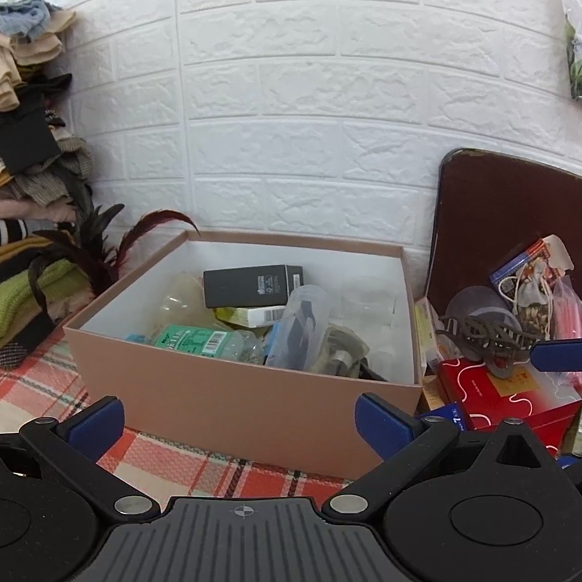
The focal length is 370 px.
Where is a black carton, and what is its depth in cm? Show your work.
Location: (251, 284)
Endpoints: (252, 266), (255, 308)
Apparent span = sqrt((255 - 252)**2 + (308 - 266)**2) = 42 px
Actual span ~ 4.6 cm
Distance from the camera = focal length * actual span / apparent span = 370 * 4.6 / 42 = 40.5 cm
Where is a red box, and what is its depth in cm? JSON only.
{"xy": [506, 395], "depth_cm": 27.1}
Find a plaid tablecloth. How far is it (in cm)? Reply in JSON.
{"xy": [30, 405], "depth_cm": 38.4}
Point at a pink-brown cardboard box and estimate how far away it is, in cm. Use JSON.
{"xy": [226, 395], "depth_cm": 27.5}
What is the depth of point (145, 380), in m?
0.300
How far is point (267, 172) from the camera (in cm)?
43.7
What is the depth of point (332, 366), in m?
0.319
